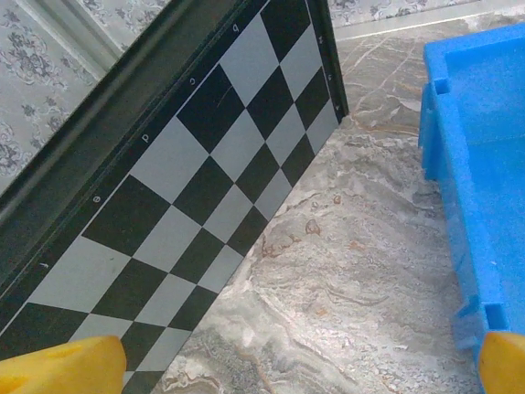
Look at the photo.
Compared with the jaws, the checkerboard at (136, 276) is off to the left.
The forward offset of the blue bin at (500, 141) from the gripper's fingertips along the approach axis is 0.235 m.
Measured from the camera, the checkerboard at (136, 276) is 0.228 m away.
You point straight at the blue bin at (500, 141) after moving 0.171 m right and 0.002 m up.
